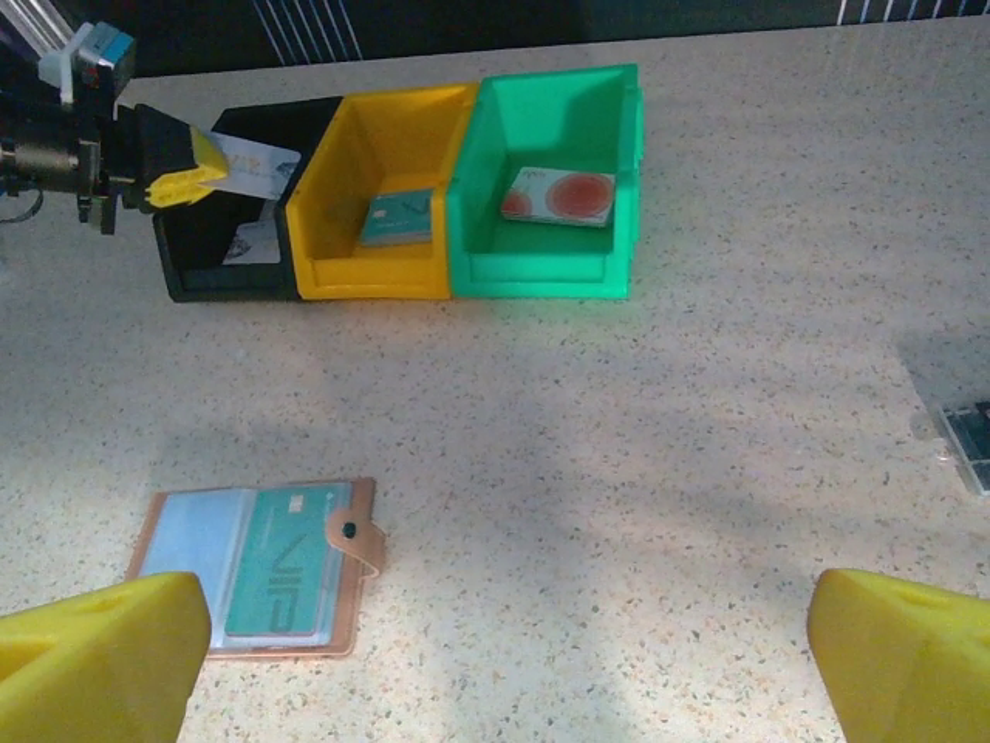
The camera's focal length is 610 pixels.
Which object has the larger distance to the gripper's fingertips, the reddish card seen at column 560, row 197 or the card holder seen at column 256, row 570? Return JSON.

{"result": "reddish card"}

Does the reddish card seen at column 560, row 197 appear to the left or to the right of the teal credit card seen at column 286, row 565 in the frame? Return JSON.

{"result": "right"}

Judging by the image, which way, down or up, should the teal credit card seen at column 286, row 565 go to reach the reddish card seen at column 560, row 197? Return JSON.

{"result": "up"}

